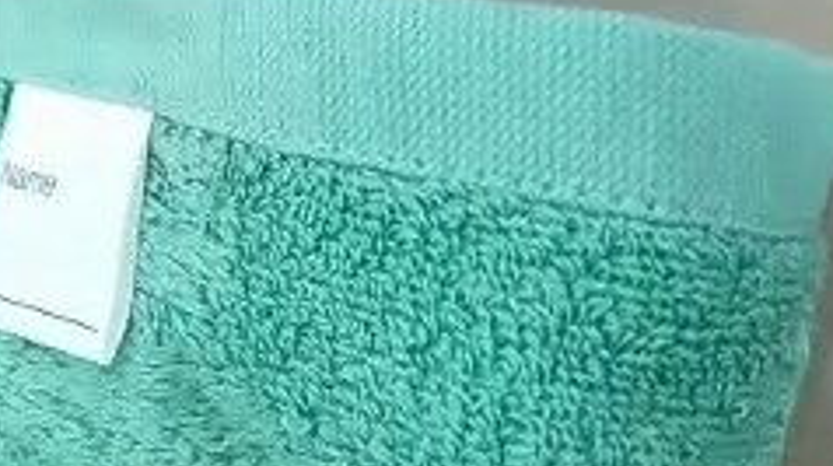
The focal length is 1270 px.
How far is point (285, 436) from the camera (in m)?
0.133
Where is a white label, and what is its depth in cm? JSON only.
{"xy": [68, 222], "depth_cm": 14.5}
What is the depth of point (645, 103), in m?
0.118
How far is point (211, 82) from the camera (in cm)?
13.4
